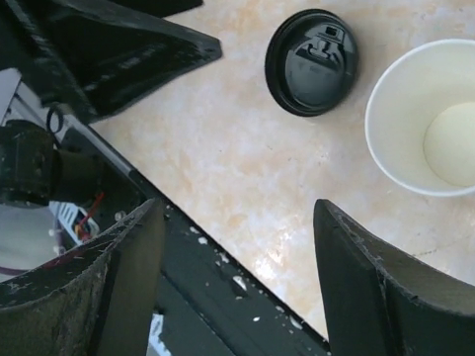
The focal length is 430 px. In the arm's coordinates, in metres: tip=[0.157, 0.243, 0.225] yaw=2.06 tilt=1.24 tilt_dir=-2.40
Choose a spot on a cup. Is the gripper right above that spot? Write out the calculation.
Cup: at (451, 107)
Spot straight below the gripper: (411, 244)
Offset right in the image ≈ 0.040 m
Offset up in the image ≈ 0.099 m
Image right, in the arm's axes = (cos(yaw), sin(yaw)) = (cos(2.06), sin(2.06)) = (-0.470, 0.883)
Image up, in the arm's axes = (-sin(yaw), cos(yaw)) = (-0.883, -0.470)
Move = offset right × image right + offset up × image up = 0.040 × (-0.470, 0.883) + 0.099 × (-0.883, -0.470) = (-0.106, -0.011) m
New position = tip + move = (0.157, 0.243) + (-0.106, -0.011) = (0.051, 0.232) m
Distance to move = √((-0.106)² + (-0.011)²) = 0.107 m
Lined up (within 0.02 m)? 0.107 ≥ 0.02, so no
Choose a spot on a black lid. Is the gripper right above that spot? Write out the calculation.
Black lid: at (312, 49)
Spot straight below the gripper: (411, 244)
Offset right in the image ≈ -0.062 m
Offset up in the image ≈ 0.170 m
Image right, in the arm's axes = (cos(yaw), sin(yaw)) = (cos(2.06), sin(2.06)) = (-0.470, 0.883)
Image up, in the arm's axes = (-sin(yaw), cos(yaw)) = (-0.883, -0.470)
Move = offset right × image right + offset up × image up = -0.062 × (-0.470, 0.883) + 0.170 × (-0.883, -0.470) = (-0.121, -0.135) m
New position = tip + move = (0.157, 0.243) + (-0.121, -0.135) = (0.036, 0.108) m
Distance to move = √((-0.121)² + (-0.135)²) = 0.181 m
Lined up (within 0.02 m)? 0.181 ≥ 0.02, so no
